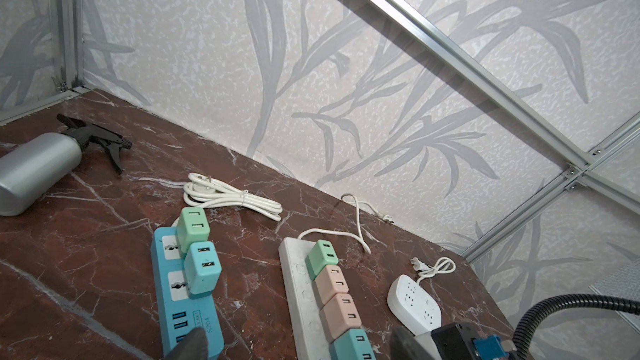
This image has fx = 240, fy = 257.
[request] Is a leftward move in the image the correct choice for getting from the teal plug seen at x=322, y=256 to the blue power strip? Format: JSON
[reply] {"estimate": "yes"}
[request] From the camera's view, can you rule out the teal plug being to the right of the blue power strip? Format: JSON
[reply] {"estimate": "no"}
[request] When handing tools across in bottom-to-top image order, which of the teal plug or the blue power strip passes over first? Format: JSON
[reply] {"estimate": "the blue power strip"}
